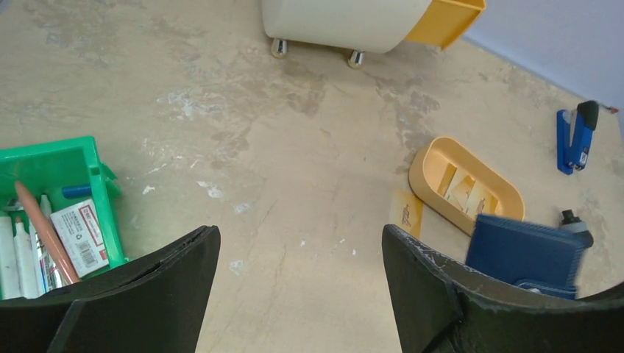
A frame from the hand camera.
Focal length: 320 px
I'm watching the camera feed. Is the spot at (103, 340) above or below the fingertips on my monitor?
below
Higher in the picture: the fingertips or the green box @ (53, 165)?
the green box @ (53, 165)
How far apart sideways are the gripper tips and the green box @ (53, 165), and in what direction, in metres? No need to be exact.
left 0.23 m
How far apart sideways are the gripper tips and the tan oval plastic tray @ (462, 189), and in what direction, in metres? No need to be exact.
right 0.24 m
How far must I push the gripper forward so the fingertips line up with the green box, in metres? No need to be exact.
0.12 m
